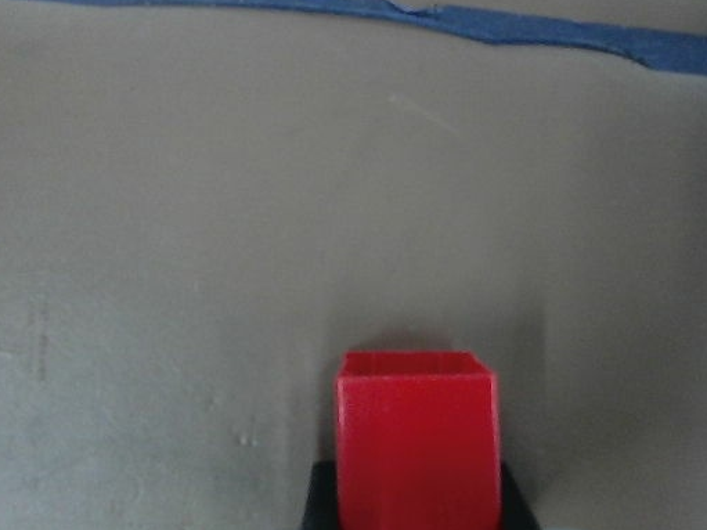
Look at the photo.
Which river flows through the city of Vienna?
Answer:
The Danube flows through Vienna.
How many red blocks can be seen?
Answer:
Just one.
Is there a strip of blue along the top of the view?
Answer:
Yes, a blue strip runs along the top.
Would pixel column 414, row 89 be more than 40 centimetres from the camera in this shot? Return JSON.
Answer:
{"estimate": false}
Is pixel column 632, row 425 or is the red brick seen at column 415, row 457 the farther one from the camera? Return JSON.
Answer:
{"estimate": "pixel column 632, row 425"}
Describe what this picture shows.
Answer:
A bright red block sits at the bottom of the view with dark gripper parts on either side, over a plain greyish surface with a blue strip across the top.
